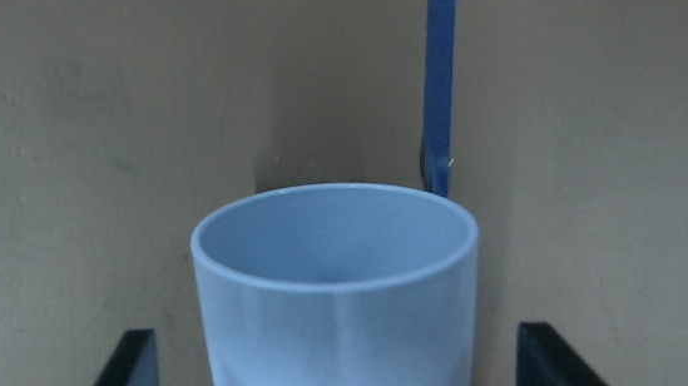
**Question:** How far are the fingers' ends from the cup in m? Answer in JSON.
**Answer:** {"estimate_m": 0.028}

